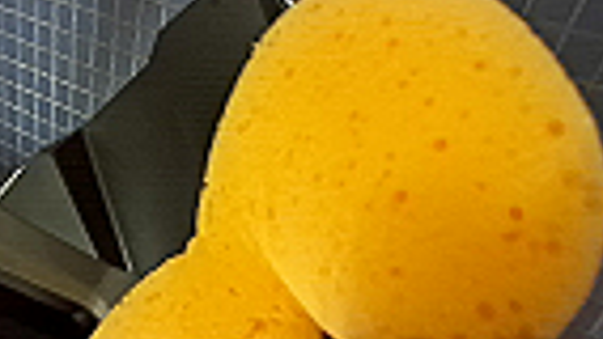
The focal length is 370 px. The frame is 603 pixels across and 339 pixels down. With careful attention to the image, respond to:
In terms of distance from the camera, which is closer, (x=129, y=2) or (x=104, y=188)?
(x=104, y=188)

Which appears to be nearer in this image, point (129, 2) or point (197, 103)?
point (197, 103)

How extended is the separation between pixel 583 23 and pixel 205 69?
430 millimetres

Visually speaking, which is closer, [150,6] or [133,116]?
[133,116]

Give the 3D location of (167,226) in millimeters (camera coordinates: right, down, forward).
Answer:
(-141, 60, 389)

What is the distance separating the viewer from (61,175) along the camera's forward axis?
1.391 feet

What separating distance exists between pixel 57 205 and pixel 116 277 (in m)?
0.215

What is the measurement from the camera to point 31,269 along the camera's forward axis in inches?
9.69

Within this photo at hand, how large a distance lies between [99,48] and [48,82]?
181 millimetres

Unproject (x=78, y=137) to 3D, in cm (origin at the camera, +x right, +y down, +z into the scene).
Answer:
(-27.4, -3.9, 45.3)

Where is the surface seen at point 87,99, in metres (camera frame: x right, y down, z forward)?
(-0.438, -0.143, 0.755)

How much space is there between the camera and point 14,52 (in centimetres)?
80.3

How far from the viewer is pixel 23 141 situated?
871mm

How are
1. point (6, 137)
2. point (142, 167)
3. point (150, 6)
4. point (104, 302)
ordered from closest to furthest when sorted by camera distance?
point (104, 302)
point (142, 167)
point (150, 6)
point (6, 137)

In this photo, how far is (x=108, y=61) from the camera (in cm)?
70.6

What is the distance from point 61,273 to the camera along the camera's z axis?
0.256 metres

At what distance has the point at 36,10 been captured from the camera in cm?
74.7

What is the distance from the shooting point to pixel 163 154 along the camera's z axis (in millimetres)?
390

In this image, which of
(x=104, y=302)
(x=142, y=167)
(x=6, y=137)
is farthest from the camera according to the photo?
(x=6, y=137)

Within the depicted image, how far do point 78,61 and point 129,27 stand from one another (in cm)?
15.9

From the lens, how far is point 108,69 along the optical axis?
71.2cm

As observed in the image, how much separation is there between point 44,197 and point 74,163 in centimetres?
5.6

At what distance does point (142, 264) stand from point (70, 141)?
0.176 meters
